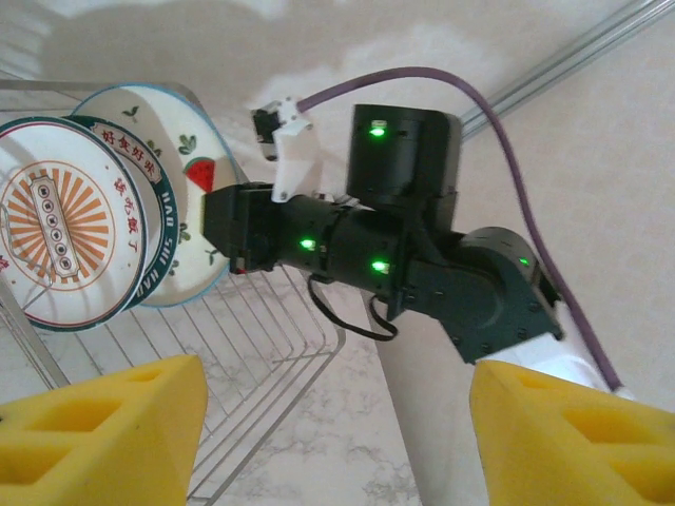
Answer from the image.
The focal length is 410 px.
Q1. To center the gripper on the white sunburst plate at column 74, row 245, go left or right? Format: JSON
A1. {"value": "left"}

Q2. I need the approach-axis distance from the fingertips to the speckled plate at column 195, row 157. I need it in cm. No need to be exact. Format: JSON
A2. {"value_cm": 31}

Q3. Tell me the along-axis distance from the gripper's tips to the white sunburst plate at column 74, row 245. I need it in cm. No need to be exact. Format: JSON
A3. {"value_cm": 24}

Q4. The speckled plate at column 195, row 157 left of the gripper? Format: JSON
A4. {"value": true}

